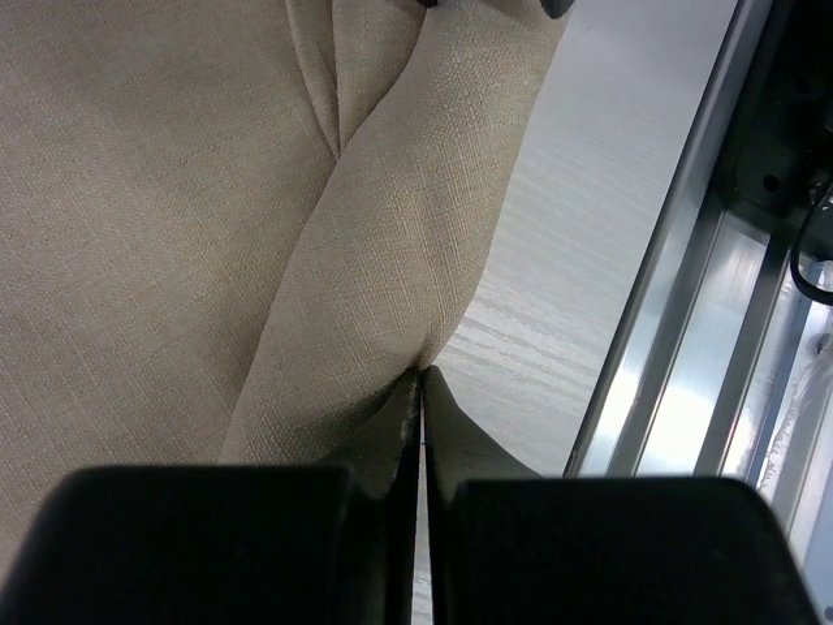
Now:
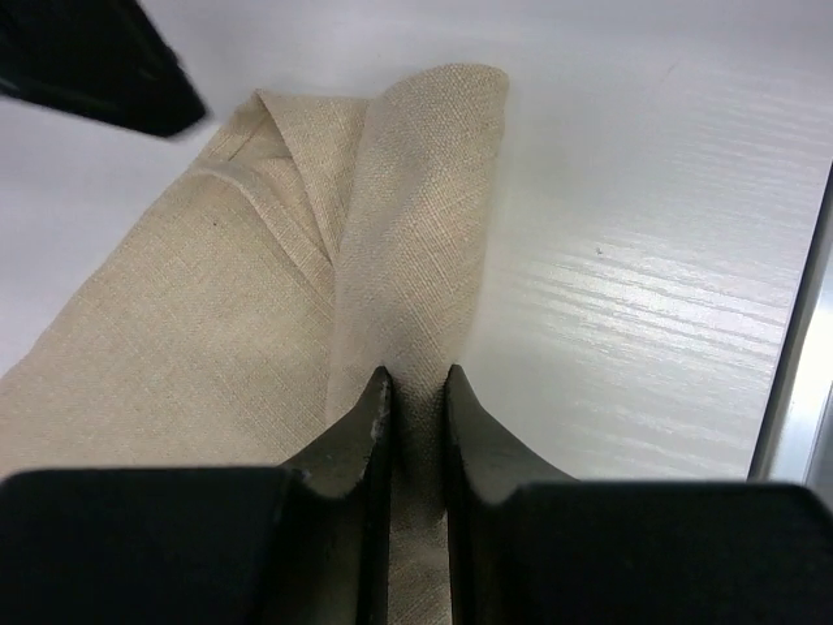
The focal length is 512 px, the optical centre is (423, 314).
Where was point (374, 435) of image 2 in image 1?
on the gripper
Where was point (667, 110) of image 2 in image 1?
[580, 61]
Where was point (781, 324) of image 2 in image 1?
[638, 257]
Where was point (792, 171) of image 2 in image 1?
[659, 139]
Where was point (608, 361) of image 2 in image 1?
[505, 264]
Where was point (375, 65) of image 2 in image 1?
out of view
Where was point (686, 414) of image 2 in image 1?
[561, 320]
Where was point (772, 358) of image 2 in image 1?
[628, 283]
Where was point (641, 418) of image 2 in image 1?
[525, 319]
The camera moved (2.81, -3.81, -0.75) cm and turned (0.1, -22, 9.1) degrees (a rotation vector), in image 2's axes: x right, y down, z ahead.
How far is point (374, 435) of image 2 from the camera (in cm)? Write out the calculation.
Same point in image 1: it moves with the camera, so can't triangulate
Depth ≈ 9.5 cm
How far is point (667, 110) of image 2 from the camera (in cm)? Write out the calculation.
Same point in image 1: (580, 61)
Lens distortion: small
Corrected for the turn = (580, 61) rotated by (-0.1, 22, -9.1) degrees = (780, -34)
Disparity in y = -34 − 110 = -144 px
Pixels from centre = -34 − 314 = -348 px
Depth = (focal length × move down − pixels from centre × move ahead) / disparity = (512 × (-3.81) − (-348) × (-0.75)) / (-144) = (-1950.72 − 261) / (-144) = -2211.72 / (-144) = 15.4 cm
